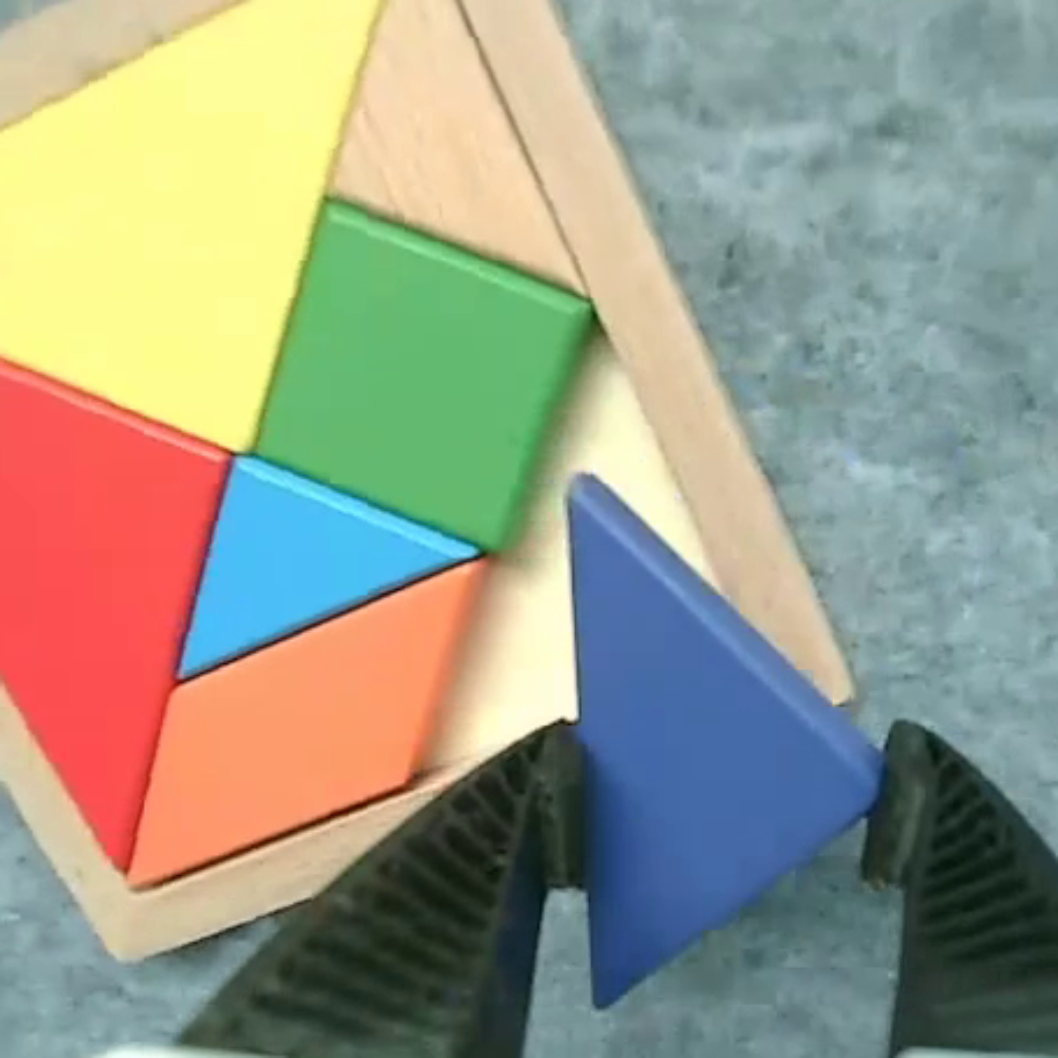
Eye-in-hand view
Facing the camera, which way do I nudge the green square so it gets nearer the red triangle at (49, 561), my left or right?
Answer:
Right
Plotting raw top-origin pixel (x, y) centers on a standard y-up chart, which point sits nearer the chart's top, the yellow triangle at (156, 210) or the green square?
Answer:
The green square
If this photo were rotated 360 degrees, which side would the dark blue triangle at (701, 733) be on, left or right?
Answer:
Right
Sliding the small light-blue triangle at (296, 561) straight sideways out of the frame, which way is the longer trip, right or left?
Answer:
Right
Starting at the green square and applying the offset to the yellow triangle at (156, 210) twice, on which side of the yellow triangle at (156, 210) do you land, right or left?
Answer:
Left
Suppose the small light-blue triangle at (296, 561) gets bumped rightward in the photo. Does that move it toward the centre?
Answer:
Yes
